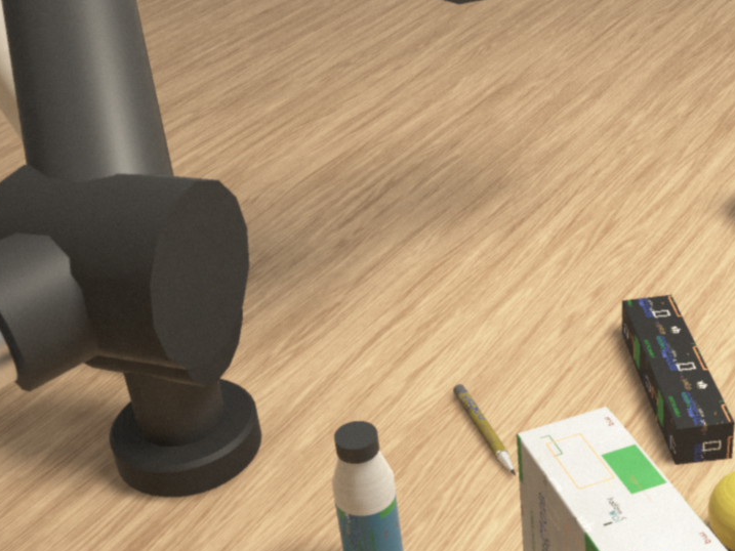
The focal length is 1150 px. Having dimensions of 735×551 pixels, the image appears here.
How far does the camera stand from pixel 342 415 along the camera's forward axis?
3.341ft

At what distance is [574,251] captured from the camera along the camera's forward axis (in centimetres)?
120.7

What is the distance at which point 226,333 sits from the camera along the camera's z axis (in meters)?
0.609

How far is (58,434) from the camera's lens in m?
1.041

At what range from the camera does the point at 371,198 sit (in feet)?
4.457

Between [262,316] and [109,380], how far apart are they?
16.5 centimetres

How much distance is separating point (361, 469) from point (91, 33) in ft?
1.118

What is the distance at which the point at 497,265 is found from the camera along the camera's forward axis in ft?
3.937

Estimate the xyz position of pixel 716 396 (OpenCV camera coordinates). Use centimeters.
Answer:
(27.9, 9.7, 92.2)

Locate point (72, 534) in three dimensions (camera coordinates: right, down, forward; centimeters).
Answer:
(-23.7, 20.8, 92.9)

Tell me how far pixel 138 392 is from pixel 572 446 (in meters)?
0.408

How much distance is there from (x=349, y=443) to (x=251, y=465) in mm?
220

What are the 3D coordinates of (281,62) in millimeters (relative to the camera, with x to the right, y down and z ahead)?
(-132, -325, 1764)

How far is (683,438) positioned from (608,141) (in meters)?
0.592

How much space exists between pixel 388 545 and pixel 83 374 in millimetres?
429

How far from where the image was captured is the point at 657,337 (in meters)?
0.998

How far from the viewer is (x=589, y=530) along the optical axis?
600 mm

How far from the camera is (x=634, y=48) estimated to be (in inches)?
65.27
